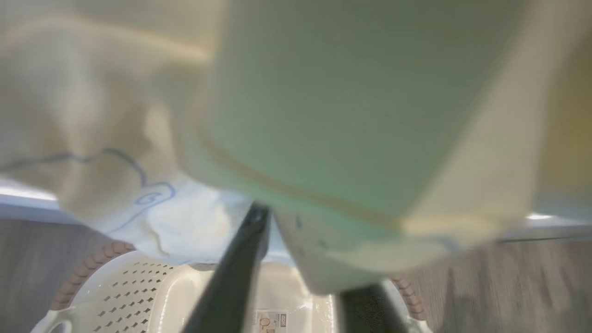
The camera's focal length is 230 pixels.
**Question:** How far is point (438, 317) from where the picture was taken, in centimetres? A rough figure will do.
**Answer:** Approx. 34 centimetres

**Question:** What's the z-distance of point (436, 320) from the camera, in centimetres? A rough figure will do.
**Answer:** Approx. 34 centimetres

